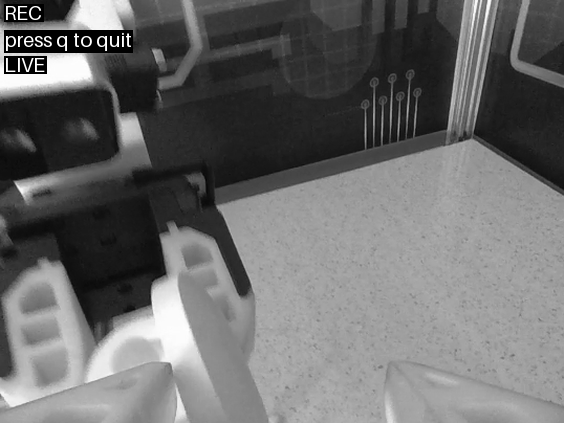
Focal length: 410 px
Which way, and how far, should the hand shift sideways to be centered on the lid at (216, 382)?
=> That's 0.6 in to the left.
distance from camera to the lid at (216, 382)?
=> The camera is 3.8 in from the lid at (216, 382).
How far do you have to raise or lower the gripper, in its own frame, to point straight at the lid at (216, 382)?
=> Around 0.1 in down, I think.
